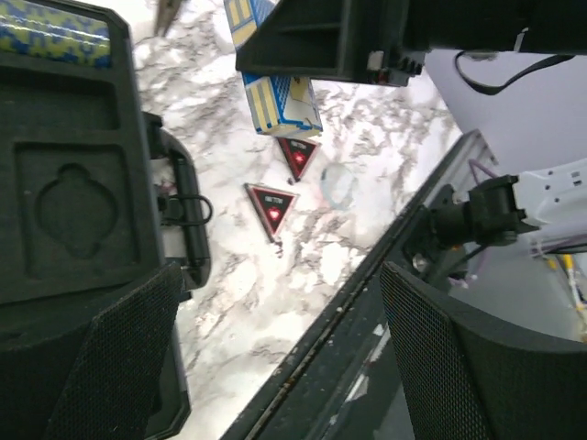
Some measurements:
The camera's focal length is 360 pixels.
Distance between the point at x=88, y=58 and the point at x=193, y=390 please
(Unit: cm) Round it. 28 cm
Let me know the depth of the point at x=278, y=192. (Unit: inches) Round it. 16 in
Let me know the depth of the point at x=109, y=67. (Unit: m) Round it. 0.28 m
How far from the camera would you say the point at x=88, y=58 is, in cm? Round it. 27 cm
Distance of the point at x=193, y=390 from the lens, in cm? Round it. 31 cm
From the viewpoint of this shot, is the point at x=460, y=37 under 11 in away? yes
